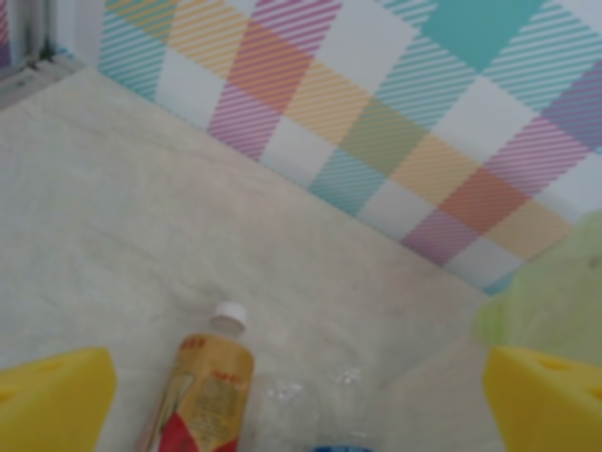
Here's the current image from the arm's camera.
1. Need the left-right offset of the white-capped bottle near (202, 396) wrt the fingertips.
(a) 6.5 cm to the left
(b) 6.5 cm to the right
a
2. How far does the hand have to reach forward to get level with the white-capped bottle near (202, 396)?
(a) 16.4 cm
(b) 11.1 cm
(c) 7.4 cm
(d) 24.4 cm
b
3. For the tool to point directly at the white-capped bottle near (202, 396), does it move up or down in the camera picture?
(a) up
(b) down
b
